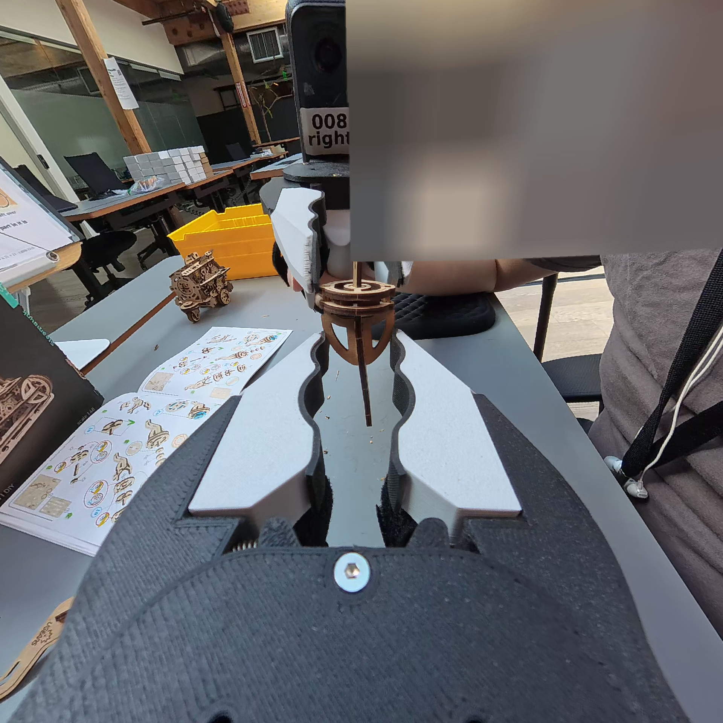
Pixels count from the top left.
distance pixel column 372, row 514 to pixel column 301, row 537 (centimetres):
5.3
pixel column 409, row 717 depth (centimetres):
3.7
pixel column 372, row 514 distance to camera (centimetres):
22.3
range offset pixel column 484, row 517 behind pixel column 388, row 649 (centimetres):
2.0
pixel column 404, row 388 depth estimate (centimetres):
10.0
